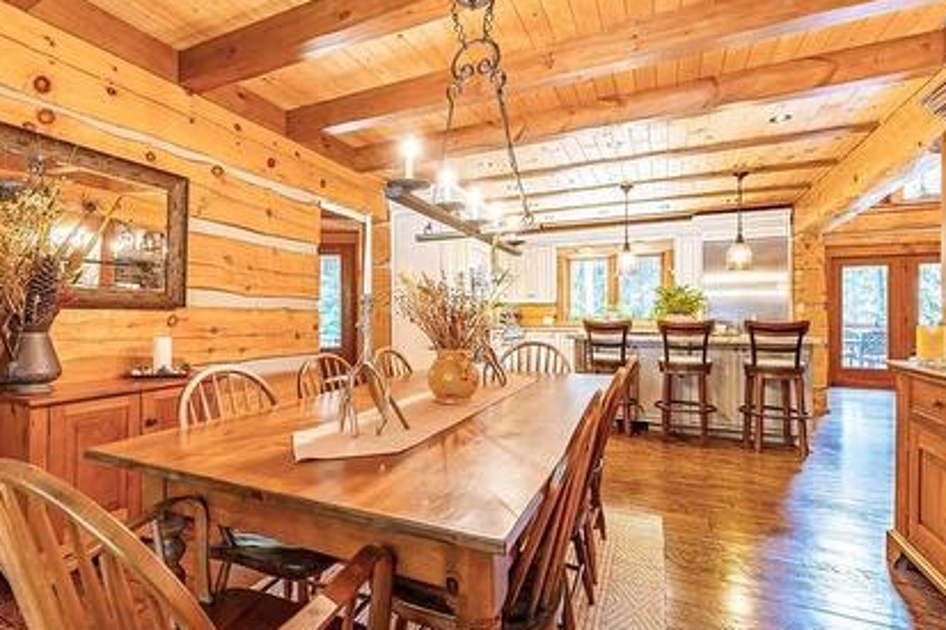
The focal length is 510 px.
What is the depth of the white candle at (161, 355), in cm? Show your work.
Endpoints: (163, 335), (162, 370)
True size ~ 17.9 cm
Size in pixels = sqrt((163 - 162)**2 + (370 - 335)**2) = 35 px
Distance from the camera = focal length * true size / size in pixels = 510 * 17.9 / 35 = 260.8 cm
